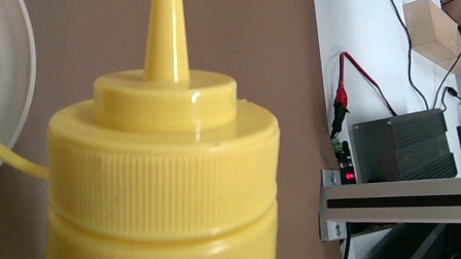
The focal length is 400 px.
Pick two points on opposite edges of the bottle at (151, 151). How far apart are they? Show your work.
Physical size: about 5.3 cm
Edge pixels: (48, 150), (278, 154)
Apparent size = sqrt((278 - 48)^2 + (154 - 150)^2) = 230 px
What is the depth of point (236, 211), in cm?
8.7
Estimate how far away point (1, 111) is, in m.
0.219
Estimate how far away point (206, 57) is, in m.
0.370
